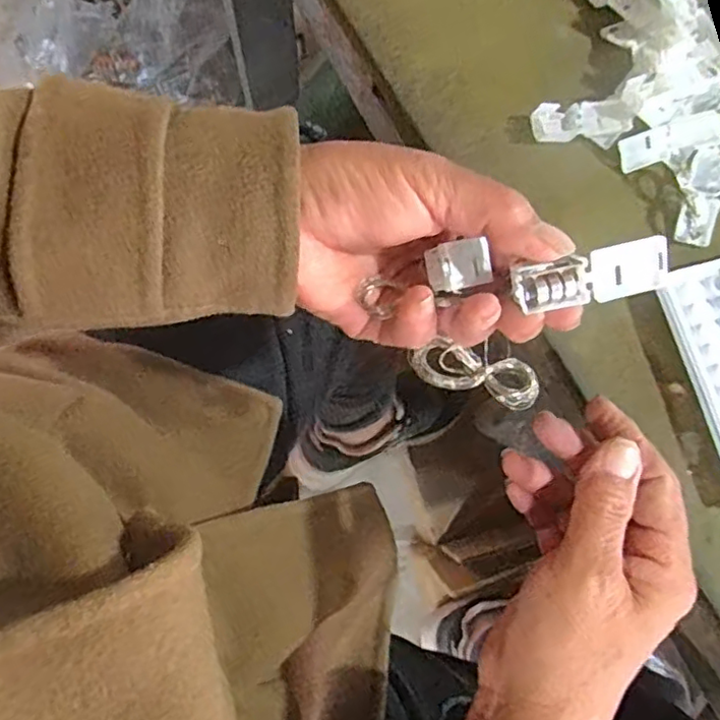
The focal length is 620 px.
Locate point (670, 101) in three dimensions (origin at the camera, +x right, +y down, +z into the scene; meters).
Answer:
(0.177, -0.148, 0.356)

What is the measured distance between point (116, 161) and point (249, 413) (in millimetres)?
215

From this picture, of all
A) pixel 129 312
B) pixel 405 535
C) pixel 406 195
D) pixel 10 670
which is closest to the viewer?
pixel 10 670

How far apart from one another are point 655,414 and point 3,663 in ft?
1.041

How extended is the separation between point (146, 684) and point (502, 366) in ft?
0.585

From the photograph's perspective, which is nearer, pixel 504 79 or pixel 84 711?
pixel 84 711

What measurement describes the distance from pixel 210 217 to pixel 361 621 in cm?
27.5

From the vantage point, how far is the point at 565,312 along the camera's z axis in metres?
0.232

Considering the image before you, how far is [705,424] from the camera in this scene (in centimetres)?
33.8

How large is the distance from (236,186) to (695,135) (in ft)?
0.901

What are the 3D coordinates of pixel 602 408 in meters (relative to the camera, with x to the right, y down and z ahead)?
(0.109, 0.022, 0.282)

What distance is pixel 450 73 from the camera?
0.372 metres

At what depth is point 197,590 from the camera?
182mm

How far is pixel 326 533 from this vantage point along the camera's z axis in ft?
1.199

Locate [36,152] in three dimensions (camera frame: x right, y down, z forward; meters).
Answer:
(-0.117, -0.075, 0.221)

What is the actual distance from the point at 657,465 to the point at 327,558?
18.5 centimetres

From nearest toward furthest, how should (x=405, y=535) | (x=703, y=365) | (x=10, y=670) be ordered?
(x=10, y=670) < (x=703, y=365) < (x=405, y=535)

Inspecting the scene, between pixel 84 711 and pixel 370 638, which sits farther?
pixel 370 638

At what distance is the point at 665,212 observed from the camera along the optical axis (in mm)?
362

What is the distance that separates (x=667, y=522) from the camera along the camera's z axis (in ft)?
0.847

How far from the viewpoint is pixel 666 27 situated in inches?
13.95

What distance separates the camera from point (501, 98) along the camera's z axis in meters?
0.370

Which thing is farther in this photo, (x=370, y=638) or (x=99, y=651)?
(x=370, y=638)
